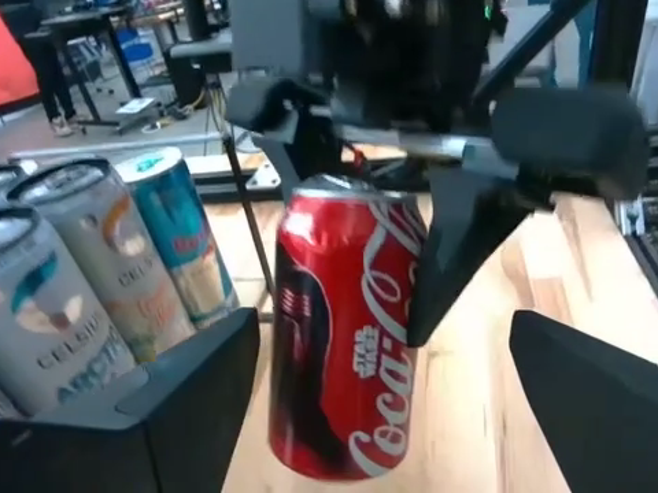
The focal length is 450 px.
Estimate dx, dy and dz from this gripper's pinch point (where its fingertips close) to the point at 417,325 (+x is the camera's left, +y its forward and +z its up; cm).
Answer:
(-2.1, 6.6, -1.1)

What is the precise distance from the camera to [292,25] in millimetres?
139

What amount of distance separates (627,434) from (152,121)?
4487mm

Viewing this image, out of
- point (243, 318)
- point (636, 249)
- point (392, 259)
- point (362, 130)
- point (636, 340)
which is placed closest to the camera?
point (243, 318)

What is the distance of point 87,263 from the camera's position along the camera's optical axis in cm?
23.9

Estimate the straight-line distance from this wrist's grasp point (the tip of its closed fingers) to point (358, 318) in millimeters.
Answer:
61

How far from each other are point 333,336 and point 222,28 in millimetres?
1104

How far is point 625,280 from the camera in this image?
380 mm

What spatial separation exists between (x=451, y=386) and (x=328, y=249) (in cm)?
20.9

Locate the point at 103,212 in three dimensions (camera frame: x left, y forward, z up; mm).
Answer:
(118, 236, 18)

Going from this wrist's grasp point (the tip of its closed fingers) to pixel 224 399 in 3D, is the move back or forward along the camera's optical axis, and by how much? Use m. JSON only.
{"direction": "back", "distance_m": 0.025}

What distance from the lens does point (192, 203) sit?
31.4 cm

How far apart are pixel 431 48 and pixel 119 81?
16.710ft

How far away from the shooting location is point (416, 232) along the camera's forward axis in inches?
6.85

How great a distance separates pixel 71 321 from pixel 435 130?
185 mm

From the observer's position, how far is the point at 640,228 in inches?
16.94

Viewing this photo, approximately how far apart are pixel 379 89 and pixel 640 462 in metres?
0.14

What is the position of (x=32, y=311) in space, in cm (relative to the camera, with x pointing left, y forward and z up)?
(12.8, 19.4, -2.8)

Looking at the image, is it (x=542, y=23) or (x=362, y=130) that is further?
(x=542, y=23)

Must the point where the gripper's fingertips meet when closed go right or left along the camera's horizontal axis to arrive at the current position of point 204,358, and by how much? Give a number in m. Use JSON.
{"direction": "left", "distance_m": 0.035}

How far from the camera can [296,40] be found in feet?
0.46

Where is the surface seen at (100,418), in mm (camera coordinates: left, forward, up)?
(29, 58, -22)

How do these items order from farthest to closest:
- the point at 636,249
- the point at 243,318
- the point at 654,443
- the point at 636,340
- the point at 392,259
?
the point at 636,249 → the point at 636,340 → the point at 392,259 → the point at 243,318 → the point at 654,443

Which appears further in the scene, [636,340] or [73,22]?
[73,22]

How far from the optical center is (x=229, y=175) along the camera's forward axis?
27.11 inches

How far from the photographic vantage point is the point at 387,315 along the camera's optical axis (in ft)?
0.56

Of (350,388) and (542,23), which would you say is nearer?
(350,388)
